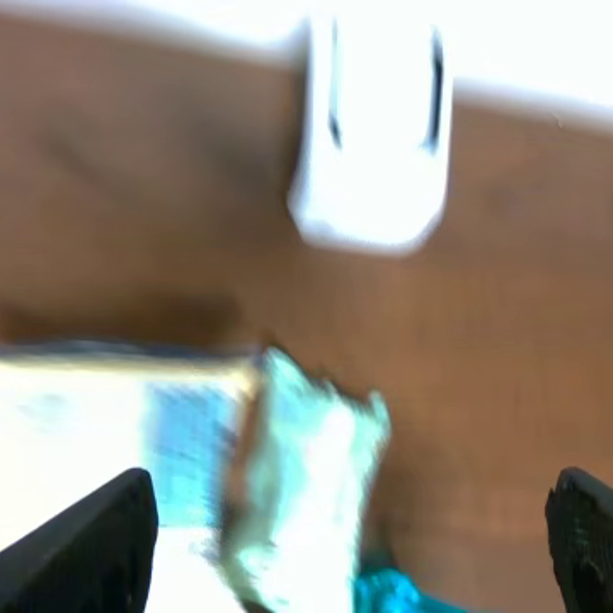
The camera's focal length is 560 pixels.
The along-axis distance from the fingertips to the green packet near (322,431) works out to 180 millimeters.
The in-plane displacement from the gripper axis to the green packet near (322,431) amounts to 14 millimeters to the left and 129 millimeters down.
